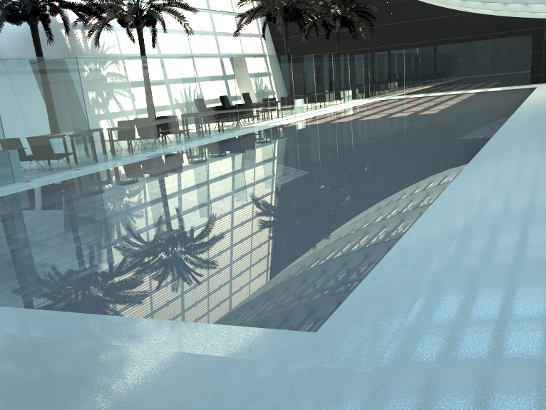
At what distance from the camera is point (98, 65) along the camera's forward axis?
16951 mm

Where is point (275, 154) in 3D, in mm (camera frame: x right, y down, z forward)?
(57, -1180, 15243)

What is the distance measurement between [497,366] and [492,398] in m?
0.37

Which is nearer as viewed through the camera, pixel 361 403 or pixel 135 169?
pixel 361 403

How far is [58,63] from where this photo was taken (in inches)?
614

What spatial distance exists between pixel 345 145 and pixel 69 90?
6.94m

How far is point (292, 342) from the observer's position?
13.1 feet

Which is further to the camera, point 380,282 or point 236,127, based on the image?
point 236,127

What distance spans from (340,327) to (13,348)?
2.30m

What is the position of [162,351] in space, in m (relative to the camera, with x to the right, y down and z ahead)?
(-0.72, 0.95, 3.97)

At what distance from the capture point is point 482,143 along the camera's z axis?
44.1 ft

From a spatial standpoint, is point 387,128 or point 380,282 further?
point 387,128

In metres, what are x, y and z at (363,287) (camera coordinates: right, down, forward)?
(0.74, 0.66, 5.01)

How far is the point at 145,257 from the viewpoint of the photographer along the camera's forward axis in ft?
21.7

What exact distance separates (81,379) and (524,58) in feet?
123

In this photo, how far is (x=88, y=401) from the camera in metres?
3.34

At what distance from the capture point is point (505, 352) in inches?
138

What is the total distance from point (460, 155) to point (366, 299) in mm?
7977

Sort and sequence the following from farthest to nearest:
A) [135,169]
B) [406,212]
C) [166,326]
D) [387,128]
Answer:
[387,128] > [135,169] > [406,212] > [166,326]

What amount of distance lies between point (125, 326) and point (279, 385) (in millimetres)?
1692

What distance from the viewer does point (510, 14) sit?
3729cm

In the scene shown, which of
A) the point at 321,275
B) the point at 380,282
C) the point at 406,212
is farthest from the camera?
the point at 406,212

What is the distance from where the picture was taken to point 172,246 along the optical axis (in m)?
7.01
